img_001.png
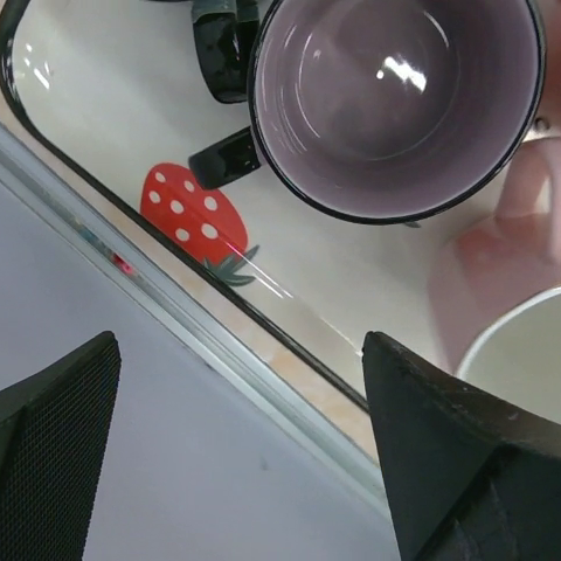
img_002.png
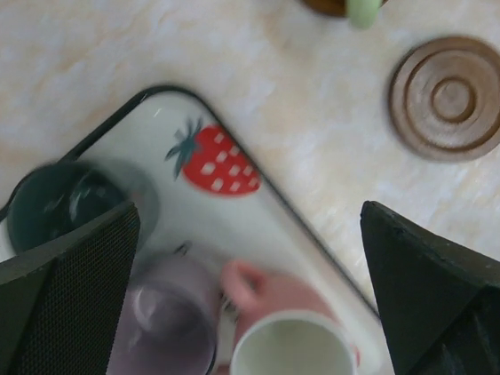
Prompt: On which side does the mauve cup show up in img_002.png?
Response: left

